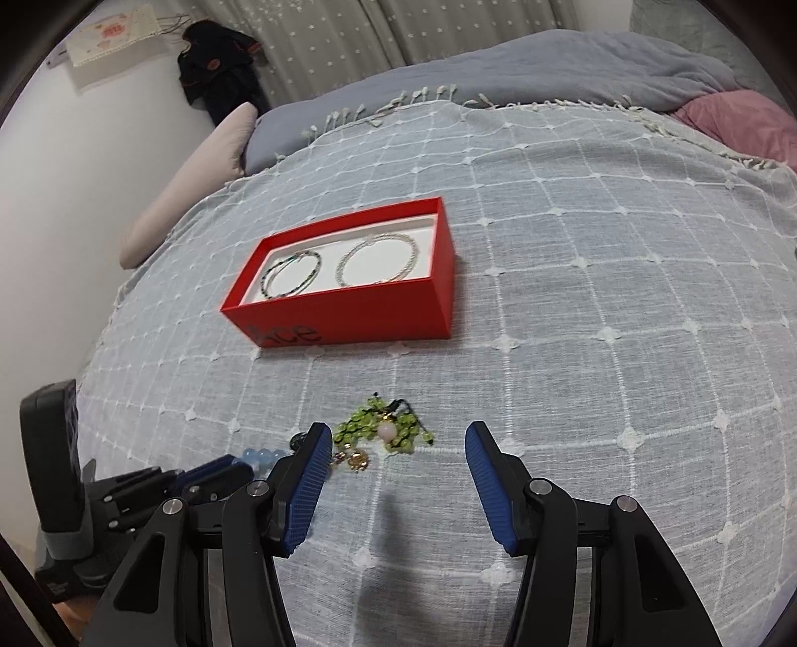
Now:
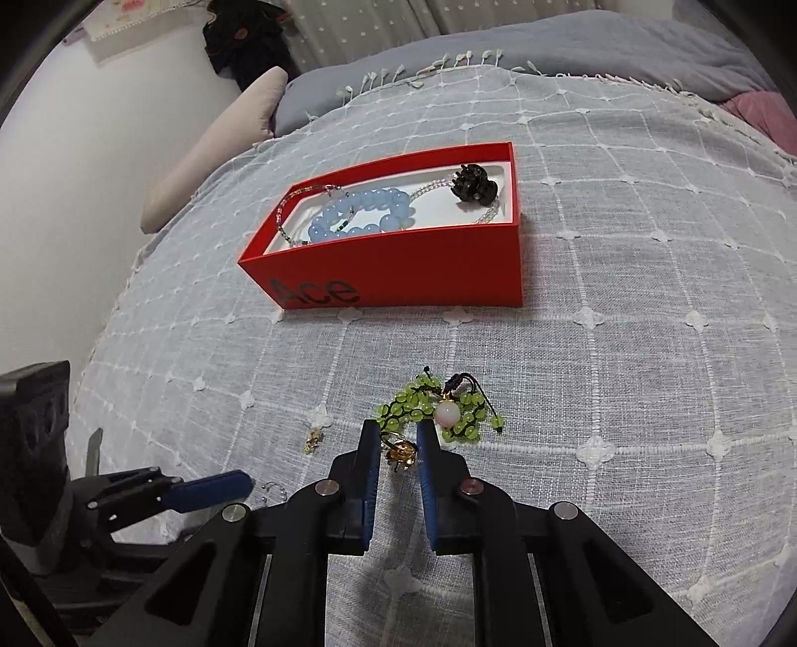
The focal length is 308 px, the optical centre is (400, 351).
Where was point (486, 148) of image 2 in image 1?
[420, 204]
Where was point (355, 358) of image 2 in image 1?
[320, 388]
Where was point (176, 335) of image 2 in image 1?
[164, 371]
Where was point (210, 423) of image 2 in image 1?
[203, 447]
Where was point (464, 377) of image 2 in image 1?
[401, 402]
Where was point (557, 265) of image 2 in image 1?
[482, 300]
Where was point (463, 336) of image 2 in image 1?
[402, 366]
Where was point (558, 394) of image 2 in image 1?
[477, 407]
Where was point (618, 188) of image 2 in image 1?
[545, 222]
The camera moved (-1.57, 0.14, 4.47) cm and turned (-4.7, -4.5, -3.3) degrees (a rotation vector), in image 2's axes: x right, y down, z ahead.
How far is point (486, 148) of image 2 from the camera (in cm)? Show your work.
Same point in image 1: (420, 204)
Lens distortion: too large to triangulate
Depth by eye ≈ 16.0 cm
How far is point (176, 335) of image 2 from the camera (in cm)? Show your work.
Same point in image 1: (164, 371)
Lens distortion: too large to triangulate
Depth by eye ≈ 29.9 cm
